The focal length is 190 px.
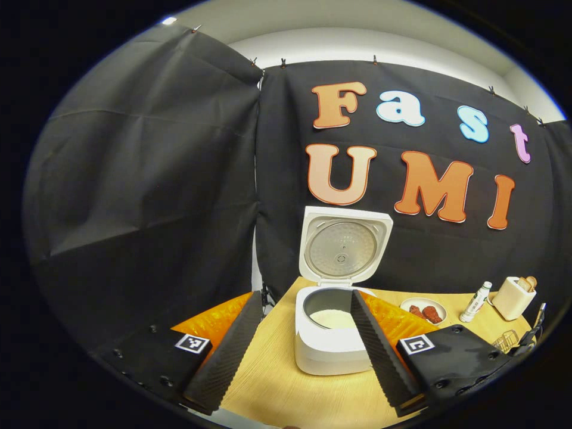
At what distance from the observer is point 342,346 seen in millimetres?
234

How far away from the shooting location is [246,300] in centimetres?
13.0

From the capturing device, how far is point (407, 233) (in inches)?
27.16

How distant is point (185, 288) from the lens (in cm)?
61.7

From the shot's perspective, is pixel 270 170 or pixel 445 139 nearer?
pixel 445 139

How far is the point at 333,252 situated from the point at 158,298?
623 mm

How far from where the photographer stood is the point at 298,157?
92.2 cm

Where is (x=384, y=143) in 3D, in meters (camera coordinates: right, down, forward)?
(0.417, -0.353, 0.693)

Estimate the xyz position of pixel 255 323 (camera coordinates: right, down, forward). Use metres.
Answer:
(-0.026, 0.096, 0.125)

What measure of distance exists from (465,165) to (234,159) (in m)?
1.05

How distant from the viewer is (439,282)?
635 millimetres

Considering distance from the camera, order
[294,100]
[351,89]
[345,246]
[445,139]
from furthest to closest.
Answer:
[294,100] > [351,89] > [445,139] > [345,246]

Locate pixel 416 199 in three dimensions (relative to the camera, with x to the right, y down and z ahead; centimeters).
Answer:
(53.9, -7.5, 65.5)

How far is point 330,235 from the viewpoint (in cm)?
45.5

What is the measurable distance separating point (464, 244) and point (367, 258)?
577 mm

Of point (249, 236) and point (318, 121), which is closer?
point (318, 121)

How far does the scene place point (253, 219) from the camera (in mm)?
1022

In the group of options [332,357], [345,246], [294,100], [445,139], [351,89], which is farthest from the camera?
[294,100]

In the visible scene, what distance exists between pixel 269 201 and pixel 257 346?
0.77 metres

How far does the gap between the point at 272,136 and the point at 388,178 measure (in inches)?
24.69

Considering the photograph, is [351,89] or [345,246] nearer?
[345,246]

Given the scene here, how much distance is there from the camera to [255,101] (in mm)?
886

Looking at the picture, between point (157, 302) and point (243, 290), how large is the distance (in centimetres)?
60.0
